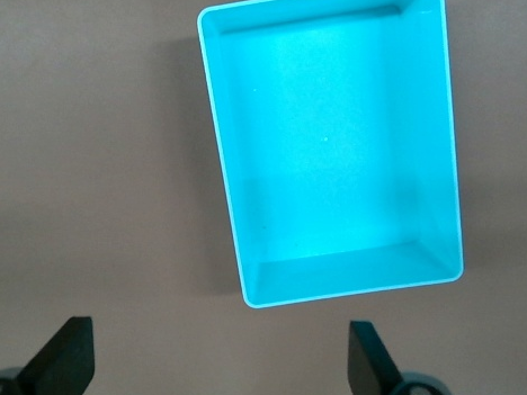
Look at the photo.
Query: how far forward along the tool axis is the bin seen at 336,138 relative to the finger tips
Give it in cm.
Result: 38.9 centimeters forward.
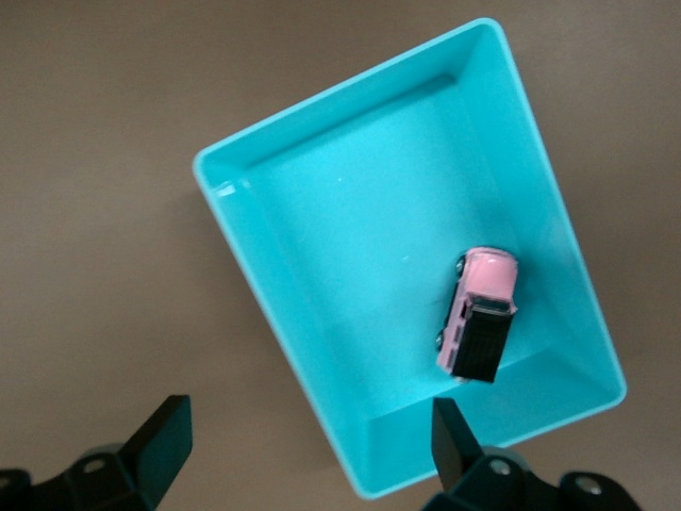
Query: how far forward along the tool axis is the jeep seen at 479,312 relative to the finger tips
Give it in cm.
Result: 21.0 centimeters forward.
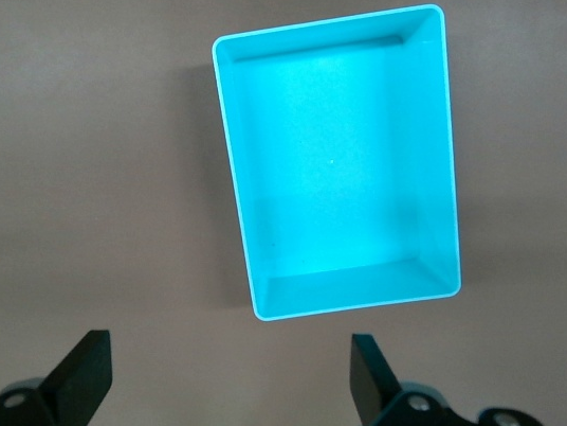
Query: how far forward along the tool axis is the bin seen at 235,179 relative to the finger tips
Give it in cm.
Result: 28.3 centimeters forward.
